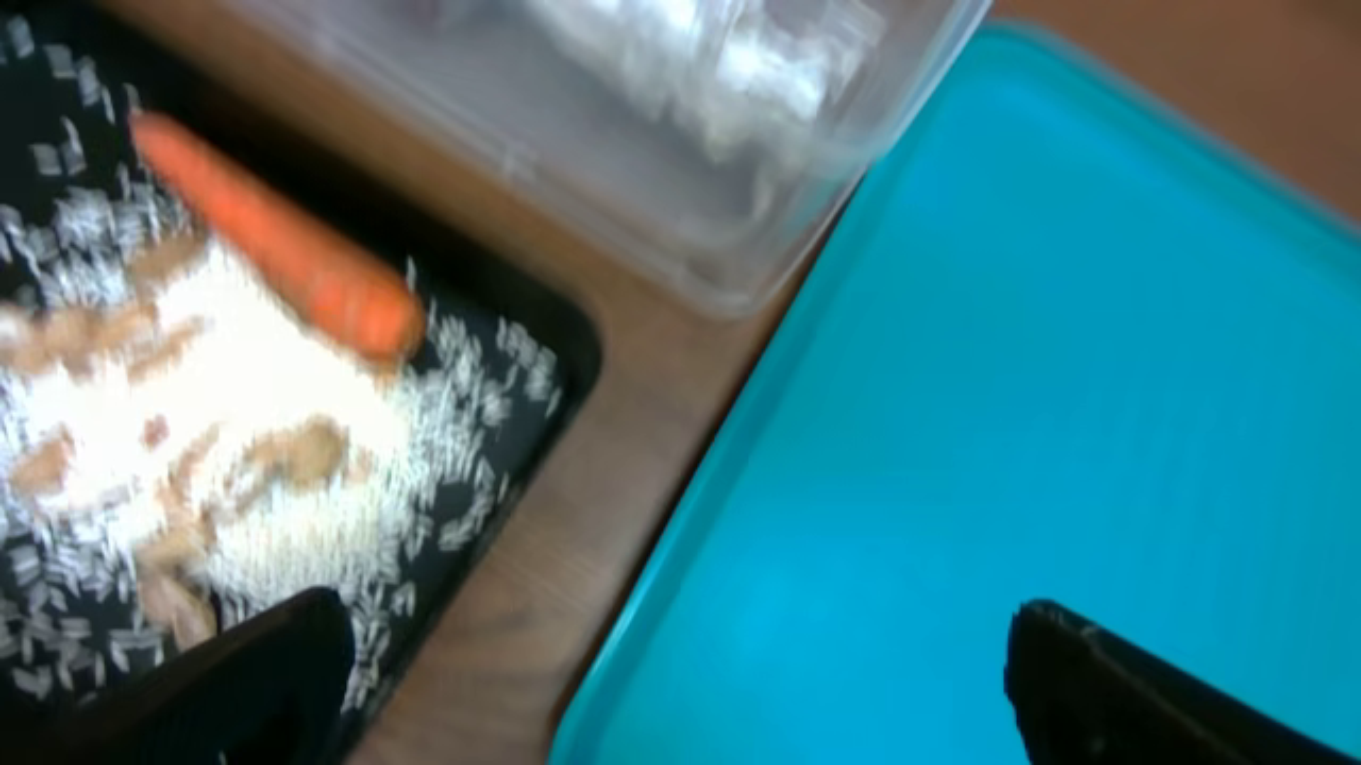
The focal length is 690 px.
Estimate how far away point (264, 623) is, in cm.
7.9
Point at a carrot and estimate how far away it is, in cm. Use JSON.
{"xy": [347, 294], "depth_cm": 22.2}
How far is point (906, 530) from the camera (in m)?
0.263
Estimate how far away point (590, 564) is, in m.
0.238
